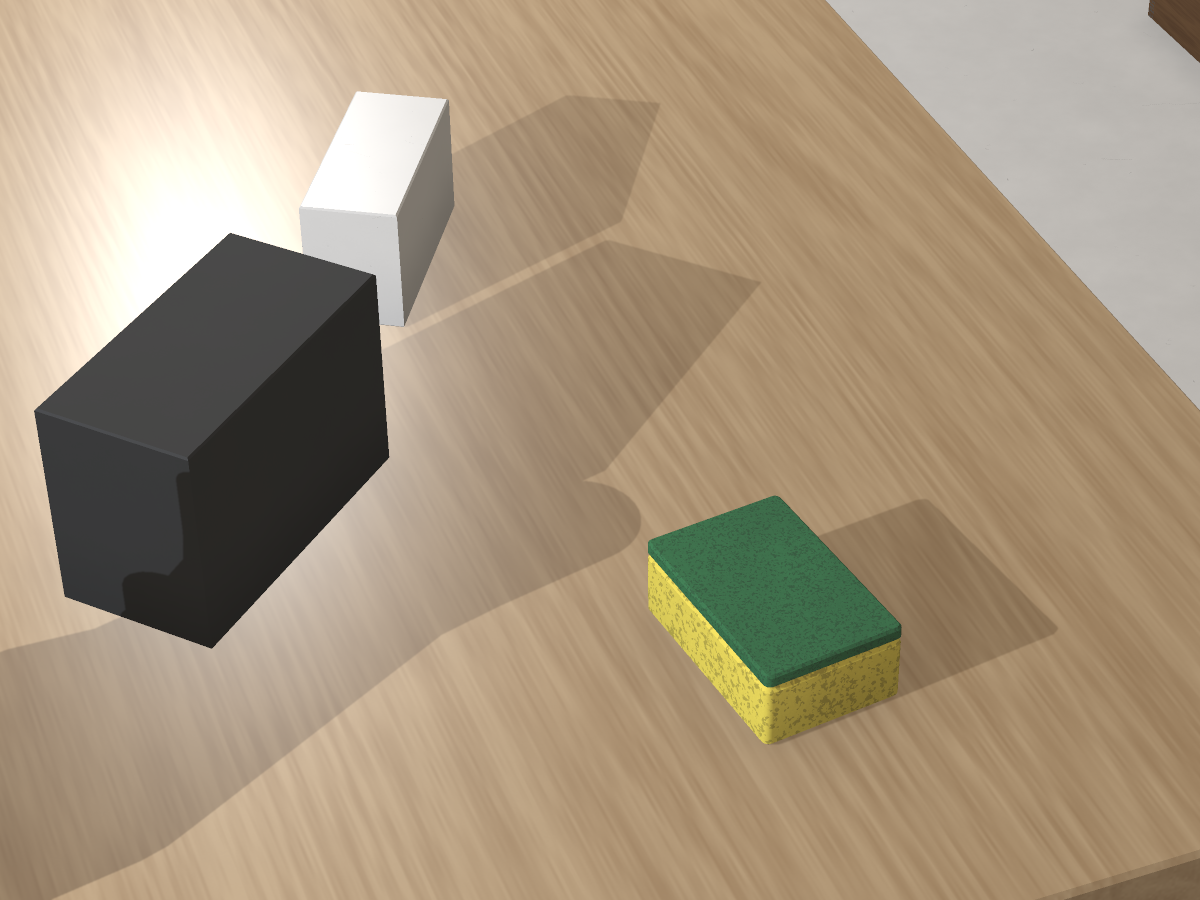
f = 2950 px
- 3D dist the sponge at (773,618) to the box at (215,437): 21 centimeters
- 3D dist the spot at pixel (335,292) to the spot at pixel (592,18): 39 centimeters
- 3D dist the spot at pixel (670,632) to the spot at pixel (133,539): 20 centimeters
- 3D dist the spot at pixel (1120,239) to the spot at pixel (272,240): 141 centimeters
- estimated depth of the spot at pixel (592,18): 147 centimeters
